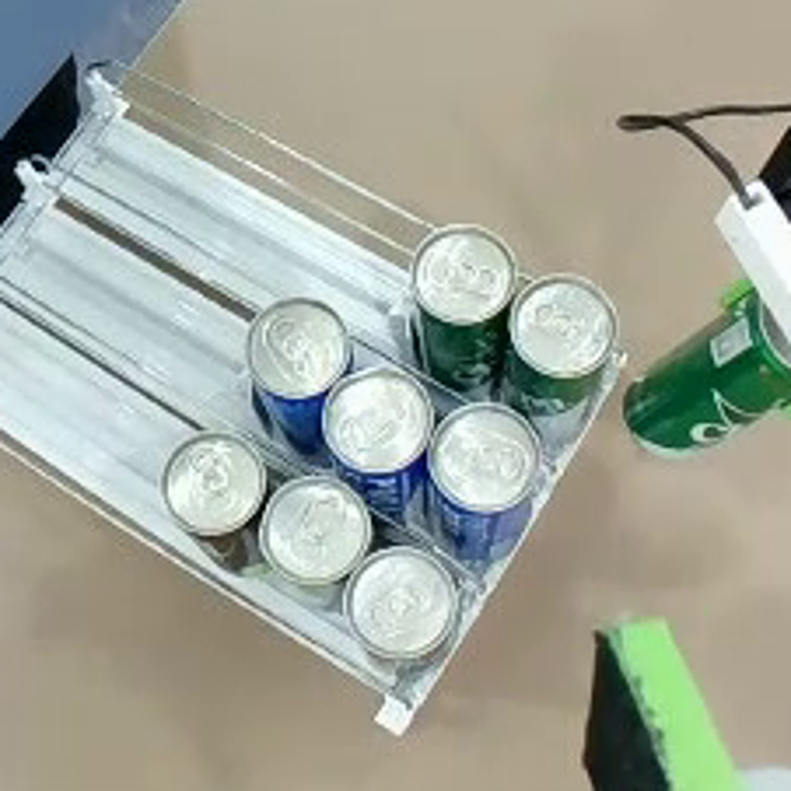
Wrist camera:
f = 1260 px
<question>Is the green can at pixel (460, 271) less than 3 inches wide?
[1] Yes
[2] No</question>
<answer>[1]</answer>
<question>Starting from the green can at pixel (460, 271), which way in the image do you go to reach the blue can at pixel (376, 411): up or down?
[1] up
[2] down</question>
<answer>[2]</answer>
